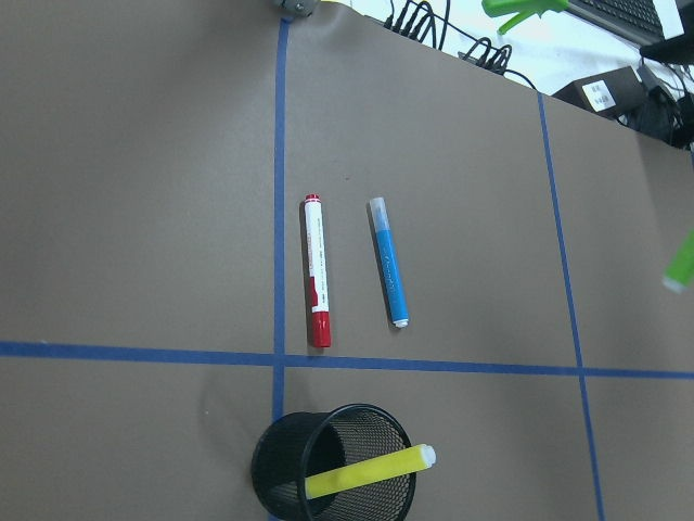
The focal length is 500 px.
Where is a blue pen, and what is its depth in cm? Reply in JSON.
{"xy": [386, 249], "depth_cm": 50.2}
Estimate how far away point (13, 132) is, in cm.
37.2
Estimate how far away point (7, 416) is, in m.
0.324
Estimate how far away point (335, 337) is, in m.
0.458
